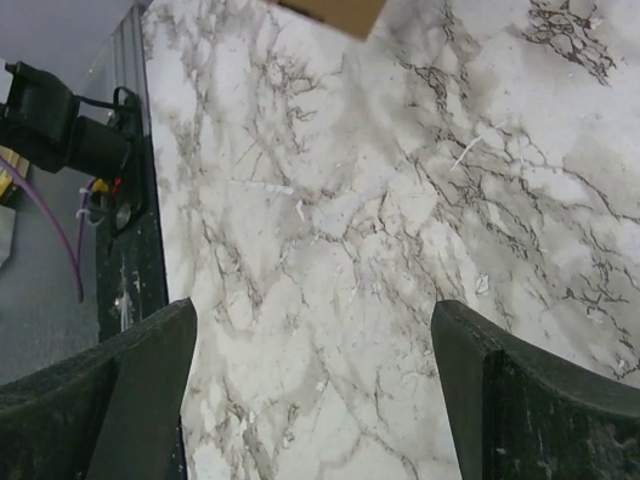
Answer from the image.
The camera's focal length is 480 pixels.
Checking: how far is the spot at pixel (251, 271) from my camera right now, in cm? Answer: The depth is 37.8cm.
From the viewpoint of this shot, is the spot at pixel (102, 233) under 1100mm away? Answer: yes
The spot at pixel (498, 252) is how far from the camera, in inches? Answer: The camera is 9.7in from the spot at pixel (498, 252).
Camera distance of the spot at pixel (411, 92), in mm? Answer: Around 316mm.
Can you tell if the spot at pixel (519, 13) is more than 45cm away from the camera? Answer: no
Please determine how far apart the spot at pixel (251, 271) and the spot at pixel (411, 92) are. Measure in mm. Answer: About 178mm, straight-line.
